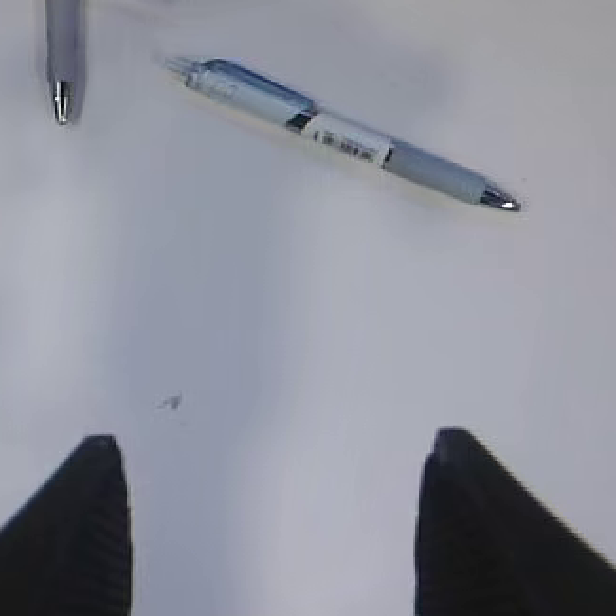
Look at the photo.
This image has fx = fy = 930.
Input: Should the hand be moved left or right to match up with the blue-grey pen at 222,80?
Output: left
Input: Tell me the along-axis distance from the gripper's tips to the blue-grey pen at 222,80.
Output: around 25.6 cm
